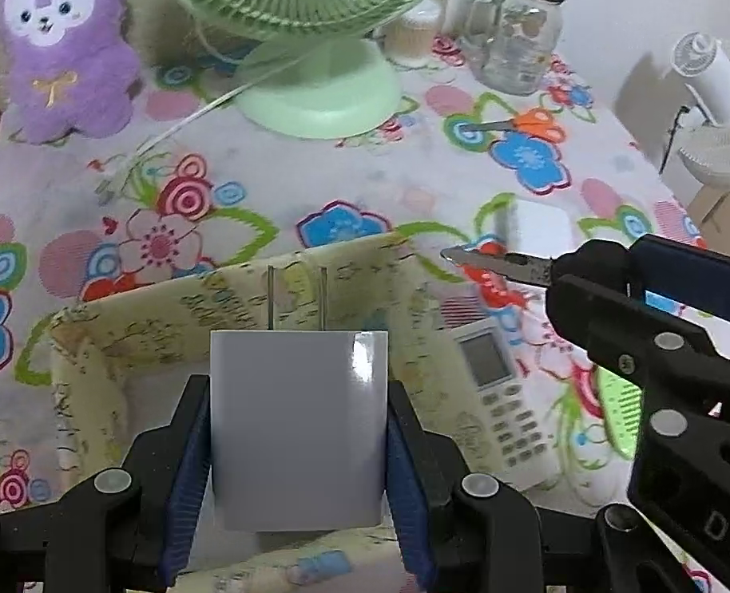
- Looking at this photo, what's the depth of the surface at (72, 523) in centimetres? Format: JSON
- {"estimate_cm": 6.1}
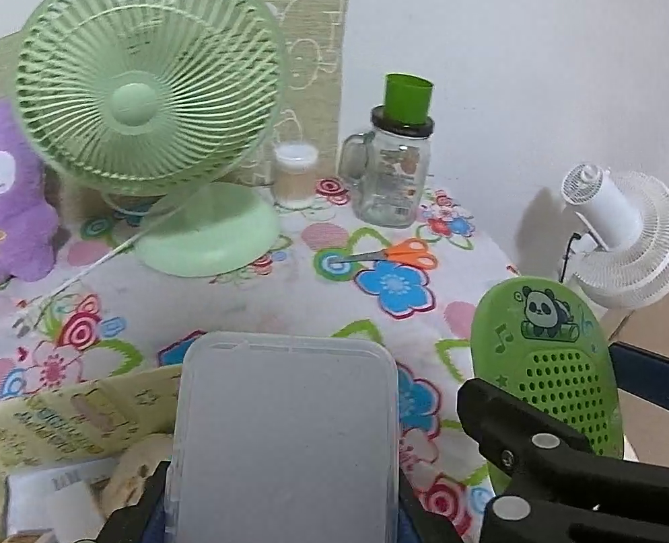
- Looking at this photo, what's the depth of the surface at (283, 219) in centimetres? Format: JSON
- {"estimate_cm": 51.4}
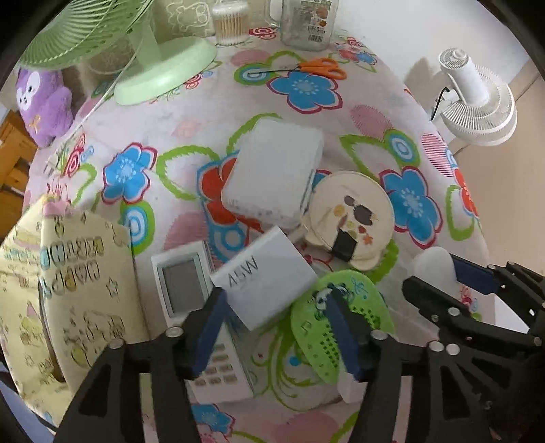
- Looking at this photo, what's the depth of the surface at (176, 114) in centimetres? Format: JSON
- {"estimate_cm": 18.6}
